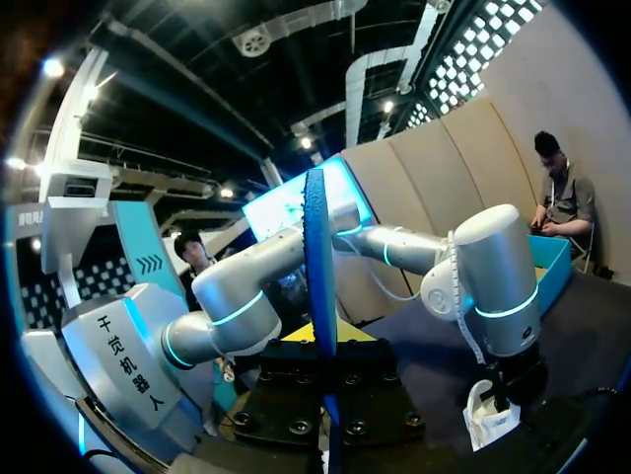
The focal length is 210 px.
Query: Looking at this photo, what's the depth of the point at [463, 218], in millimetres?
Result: 2096 mm
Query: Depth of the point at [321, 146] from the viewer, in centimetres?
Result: 645.0 cm
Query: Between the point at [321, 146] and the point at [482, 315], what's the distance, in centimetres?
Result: 709.4 cm
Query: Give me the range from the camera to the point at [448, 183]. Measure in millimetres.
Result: 2072 mm
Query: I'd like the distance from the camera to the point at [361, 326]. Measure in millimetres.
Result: 2232 mm
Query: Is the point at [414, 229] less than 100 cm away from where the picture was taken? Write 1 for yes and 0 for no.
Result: 0
